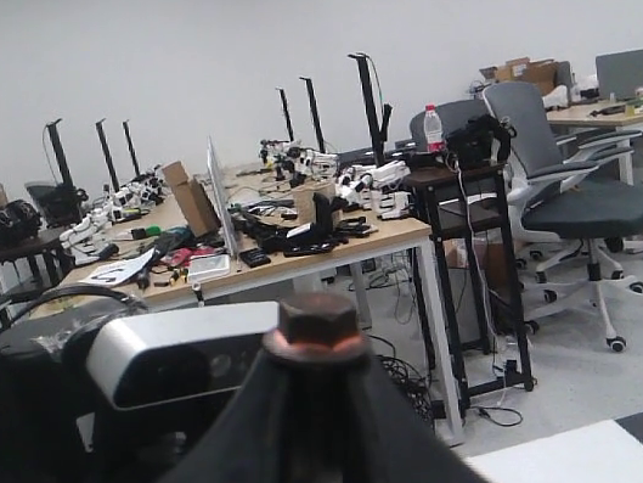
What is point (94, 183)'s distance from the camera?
4.23m

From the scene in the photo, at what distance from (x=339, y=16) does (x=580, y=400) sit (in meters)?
3.10

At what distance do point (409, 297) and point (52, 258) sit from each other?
172.1cm

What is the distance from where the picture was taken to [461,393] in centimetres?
207.2

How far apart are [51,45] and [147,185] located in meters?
1.38

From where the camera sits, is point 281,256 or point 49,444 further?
point 281,256

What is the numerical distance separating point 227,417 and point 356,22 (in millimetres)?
4392

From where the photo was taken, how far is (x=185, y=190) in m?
2.11

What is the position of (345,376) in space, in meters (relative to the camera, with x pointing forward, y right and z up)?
(0.105, 0.004, -0.024)

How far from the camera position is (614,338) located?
2.26 metres

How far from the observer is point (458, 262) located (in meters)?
2.42

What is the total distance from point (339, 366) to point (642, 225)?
7.843 ft

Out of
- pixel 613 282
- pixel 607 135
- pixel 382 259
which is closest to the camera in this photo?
pixel 613 282

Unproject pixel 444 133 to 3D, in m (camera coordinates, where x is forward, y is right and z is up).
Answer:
(2.399, 0.495, 0.437)

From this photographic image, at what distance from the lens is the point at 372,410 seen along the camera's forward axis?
92 millimetres

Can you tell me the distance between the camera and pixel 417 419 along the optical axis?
0.298 ft

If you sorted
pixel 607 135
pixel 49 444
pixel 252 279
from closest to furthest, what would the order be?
1. pixel 49 444
2. pixel 252 279
3. pixel 607 135

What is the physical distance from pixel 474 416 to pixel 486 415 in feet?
0.13

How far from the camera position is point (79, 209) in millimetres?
2703

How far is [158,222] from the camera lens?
2828 mm

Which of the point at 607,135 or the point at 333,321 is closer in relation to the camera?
the point at 333,321

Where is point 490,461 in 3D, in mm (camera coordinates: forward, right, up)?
(705, 196, -256)

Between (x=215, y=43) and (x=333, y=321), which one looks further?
(x=215, y=43)
